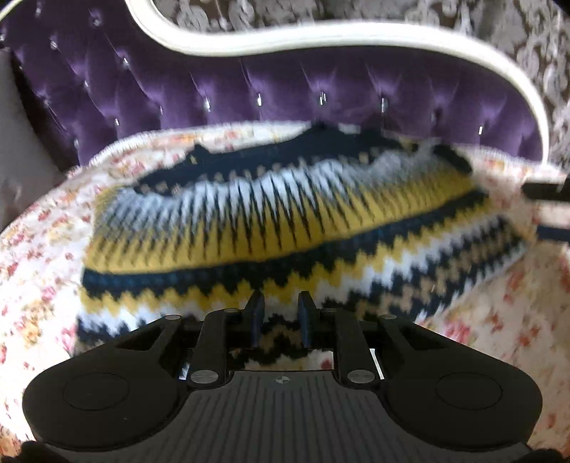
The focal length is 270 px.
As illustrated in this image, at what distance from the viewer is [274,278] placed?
0.536 ft

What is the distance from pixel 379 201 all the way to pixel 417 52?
280 millimetres

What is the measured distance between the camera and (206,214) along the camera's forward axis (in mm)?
197

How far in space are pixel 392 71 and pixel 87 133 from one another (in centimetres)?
53.7

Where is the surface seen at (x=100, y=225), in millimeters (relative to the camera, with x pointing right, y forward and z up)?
(-150, 182, 8)

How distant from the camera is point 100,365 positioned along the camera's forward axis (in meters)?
0.055

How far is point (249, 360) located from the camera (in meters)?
0.132

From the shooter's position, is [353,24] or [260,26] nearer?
[353,24]

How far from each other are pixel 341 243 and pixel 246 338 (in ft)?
0.354

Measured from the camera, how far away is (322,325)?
0.095 meters

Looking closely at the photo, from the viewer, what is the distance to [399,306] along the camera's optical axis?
0.149 meters

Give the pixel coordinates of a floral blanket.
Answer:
[43, 267]

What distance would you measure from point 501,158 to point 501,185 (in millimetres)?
82

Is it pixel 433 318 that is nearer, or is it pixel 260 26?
pixel 433 318

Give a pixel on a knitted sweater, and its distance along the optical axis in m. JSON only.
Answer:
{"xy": [285, 221], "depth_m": 0.191}

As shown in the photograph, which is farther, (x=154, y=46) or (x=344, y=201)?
(x=154, y=46)

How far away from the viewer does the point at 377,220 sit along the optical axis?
19.0 centimetres

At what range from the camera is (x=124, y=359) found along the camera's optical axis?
6.0 cm

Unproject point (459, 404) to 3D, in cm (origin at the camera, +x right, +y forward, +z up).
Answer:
(4.1, 4.1, -3.9)
